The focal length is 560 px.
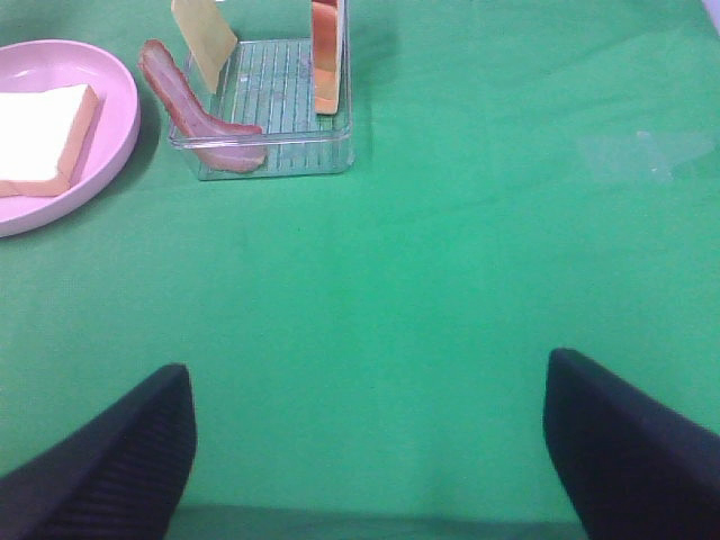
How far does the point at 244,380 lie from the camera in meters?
0.345

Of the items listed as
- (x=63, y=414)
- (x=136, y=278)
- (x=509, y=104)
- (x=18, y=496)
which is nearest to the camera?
(x=18, y=496)

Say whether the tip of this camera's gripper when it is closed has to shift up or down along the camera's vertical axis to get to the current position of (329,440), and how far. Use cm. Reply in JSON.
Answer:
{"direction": "down", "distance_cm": 7.8}

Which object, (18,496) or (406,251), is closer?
(18,496)

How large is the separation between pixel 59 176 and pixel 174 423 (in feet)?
1.213

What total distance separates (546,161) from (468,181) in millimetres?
63

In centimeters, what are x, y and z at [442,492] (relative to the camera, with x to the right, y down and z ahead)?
(4.5, 13.1, 30.5)

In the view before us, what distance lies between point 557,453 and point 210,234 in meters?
0.332

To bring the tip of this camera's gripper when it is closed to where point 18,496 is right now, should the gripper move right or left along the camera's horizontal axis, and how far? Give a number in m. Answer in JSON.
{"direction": "left", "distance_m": 0.043}

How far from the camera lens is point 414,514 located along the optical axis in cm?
29.9

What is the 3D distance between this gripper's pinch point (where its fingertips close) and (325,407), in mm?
222

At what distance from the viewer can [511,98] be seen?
471mm

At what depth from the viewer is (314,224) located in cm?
40.8

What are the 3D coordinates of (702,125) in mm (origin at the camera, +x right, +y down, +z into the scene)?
(267, -96, 443)

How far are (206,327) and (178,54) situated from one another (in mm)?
288

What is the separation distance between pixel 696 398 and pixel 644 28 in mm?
345

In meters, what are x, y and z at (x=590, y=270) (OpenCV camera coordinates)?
(0.153, 0.014, 0.376)

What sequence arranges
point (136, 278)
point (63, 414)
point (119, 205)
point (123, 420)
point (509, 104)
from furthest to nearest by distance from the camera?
point (509, 104), point (119, 205), point (136, 278), point (63, 414), point (123, 420)

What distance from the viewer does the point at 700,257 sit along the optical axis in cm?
37.7

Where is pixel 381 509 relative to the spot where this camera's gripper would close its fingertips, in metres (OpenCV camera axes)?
(0.012, 0.107, 0.181)

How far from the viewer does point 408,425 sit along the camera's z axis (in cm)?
32.5

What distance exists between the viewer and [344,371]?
0.345m

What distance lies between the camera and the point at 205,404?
33.8 centimetres

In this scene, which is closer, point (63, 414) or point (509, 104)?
point (63, 414)

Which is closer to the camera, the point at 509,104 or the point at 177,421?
the point at 177,421

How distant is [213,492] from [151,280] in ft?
0.491

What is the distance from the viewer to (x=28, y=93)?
0.458 meters
